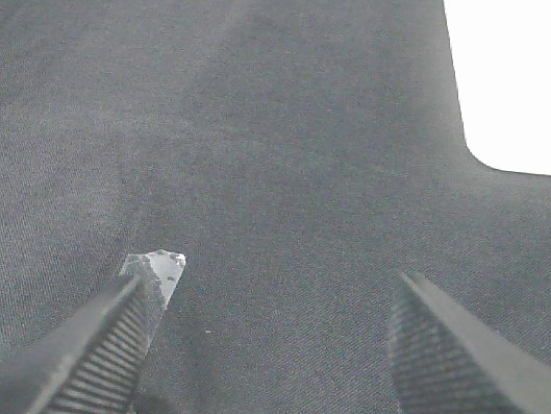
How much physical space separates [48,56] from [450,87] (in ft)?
1.325

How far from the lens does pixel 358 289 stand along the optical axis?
0.391 meters

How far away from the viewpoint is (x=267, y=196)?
434mm

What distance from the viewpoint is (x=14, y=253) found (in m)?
0.395

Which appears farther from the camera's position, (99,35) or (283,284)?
(99,35)

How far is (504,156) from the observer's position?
46.7 centimetres

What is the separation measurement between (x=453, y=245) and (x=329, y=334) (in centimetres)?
12.6

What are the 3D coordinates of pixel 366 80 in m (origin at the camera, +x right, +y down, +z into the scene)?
(0.091, -0.126, 0.518)

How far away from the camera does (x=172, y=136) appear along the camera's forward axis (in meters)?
0.466

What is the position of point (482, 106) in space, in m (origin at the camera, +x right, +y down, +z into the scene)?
(0.184, -0.089, 0.465)

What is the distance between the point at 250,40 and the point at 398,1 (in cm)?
18.4

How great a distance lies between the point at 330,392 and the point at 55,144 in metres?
0.307

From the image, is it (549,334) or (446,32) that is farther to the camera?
(446,32)

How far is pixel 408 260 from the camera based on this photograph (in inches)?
16.01

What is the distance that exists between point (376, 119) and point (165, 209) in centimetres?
21.3

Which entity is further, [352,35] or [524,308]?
[352,35]

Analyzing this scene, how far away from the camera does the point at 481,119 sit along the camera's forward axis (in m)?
0.469

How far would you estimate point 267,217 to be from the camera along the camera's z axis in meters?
0.423

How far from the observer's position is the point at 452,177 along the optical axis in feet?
1.489

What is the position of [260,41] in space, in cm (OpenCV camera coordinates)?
(-1.5, -17.6, 54.5)

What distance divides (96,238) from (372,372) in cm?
22.6
